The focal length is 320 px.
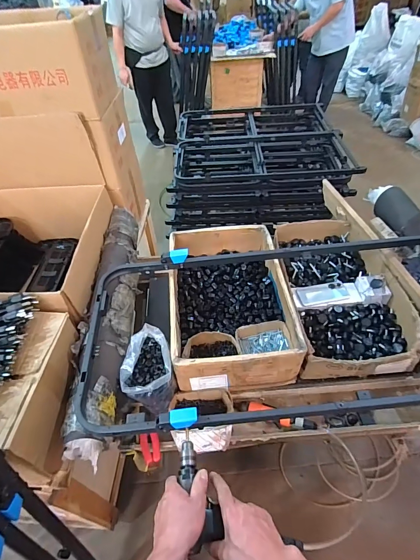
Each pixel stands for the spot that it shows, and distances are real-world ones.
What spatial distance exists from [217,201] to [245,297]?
100.2cm

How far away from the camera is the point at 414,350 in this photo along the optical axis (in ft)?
2.775

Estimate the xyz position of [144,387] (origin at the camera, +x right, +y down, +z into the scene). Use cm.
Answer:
(-16.1, 26.2, 79.5)

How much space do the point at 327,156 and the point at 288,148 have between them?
33.8 cm

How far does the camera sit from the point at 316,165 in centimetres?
234.7

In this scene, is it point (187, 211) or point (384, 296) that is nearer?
point (384, 296)

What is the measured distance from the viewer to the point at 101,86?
1060 millimetres

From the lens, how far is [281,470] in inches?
55.96

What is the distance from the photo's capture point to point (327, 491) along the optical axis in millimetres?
1322

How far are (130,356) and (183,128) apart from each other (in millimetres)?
1957

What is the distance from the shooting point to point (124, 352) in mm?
885

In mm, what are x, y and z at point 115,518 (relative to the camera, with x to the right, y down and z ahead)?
(-350, 885, 1205)

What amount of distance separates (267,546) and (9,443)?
0.519 meters

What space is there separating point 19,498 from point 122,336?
398 millimetres

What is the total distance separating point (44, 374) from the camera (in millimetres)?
756

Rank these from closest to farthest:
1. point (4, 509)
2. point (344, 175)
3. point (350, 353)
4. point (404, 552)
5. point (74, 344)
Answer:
1. point (4, 509)
2. point (74, 344)
3. point (350, 353)
4. point (404, 552)
5. point (344, 175)

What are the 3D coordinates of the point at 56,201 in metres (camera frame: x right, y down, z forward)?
(-0.618, -0.318, 1.308)

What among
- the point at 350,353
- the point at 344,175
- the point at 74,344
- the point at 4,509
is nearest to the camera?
the point at 4,509

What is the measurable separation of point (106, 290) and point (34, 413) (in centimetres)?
35.4

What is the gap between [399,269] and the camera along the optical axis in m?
1.001

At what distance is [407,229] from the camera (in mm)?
1134

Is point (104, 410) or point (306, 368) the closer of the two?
point (104, 410)

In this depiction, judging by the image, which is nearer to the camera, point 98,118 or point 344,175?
point 98,118
